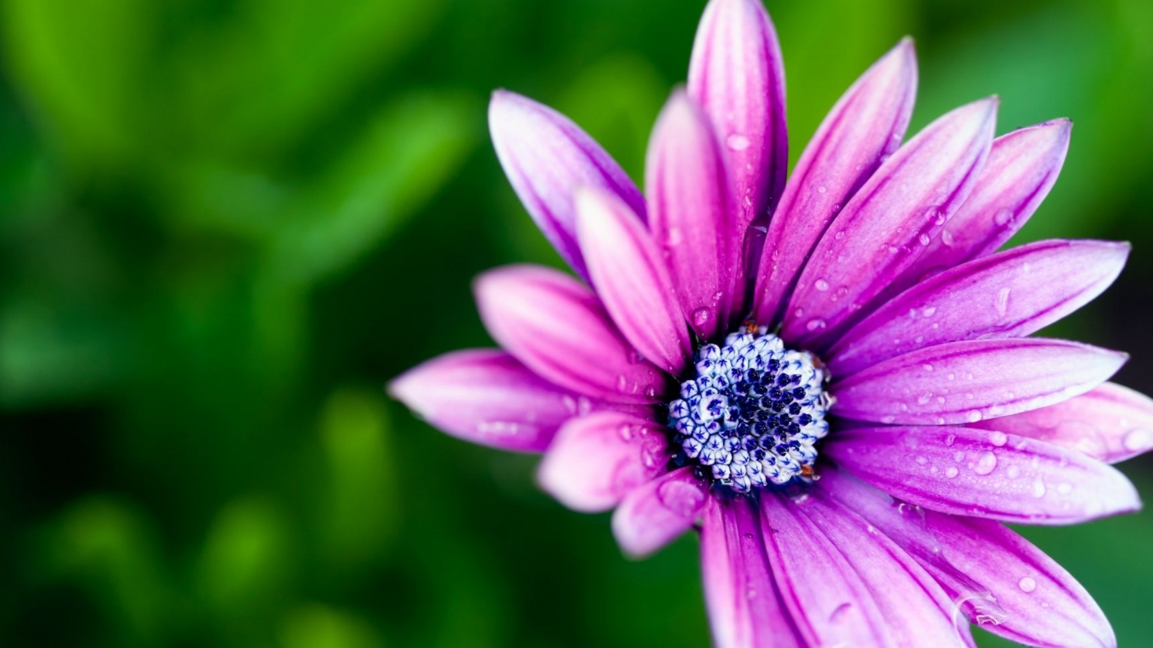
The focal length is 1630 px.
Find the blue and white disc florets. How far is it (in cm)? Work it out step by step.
Location: (752, 412)
Endpoints: (715, 481), (784, 346)
Apparent size = √((784 - 715)² + (481 - 346)²) = 152 px
Actual size ≈ 1.3 cm
Depth = focal length × actual size / apparent size = 1630 × 1.3 / 152 = 13.9 cm
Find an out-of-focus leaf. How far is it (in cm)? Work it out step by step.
Location: (375, 187)
Endpoints: (280, 277), (467, 99)
Apparent size = √((467 - 280)² + (277 - 99)²) = 258 px
Actual size ≈ 2.8 cm
Depth = focal length × actual size / apparent size = 1630 × 2.8 / 258 = 17.7 cm
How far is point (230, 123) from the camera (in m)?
0.202
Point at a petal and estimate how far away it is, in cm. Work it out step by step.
Location: (983, 474)
Endpoints: (824, 449), (1138, 500)
Apparent size = √((1138 - 824)² + (500 - 449)²) = 318 px
Actual size ≈ 2.4 cm
Depth = focal length × actual size / apparent size = 1630 × 2.4 / 318 = 12.3 cm
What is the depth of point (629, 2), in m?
0.208
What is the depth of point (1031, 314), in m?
0.126
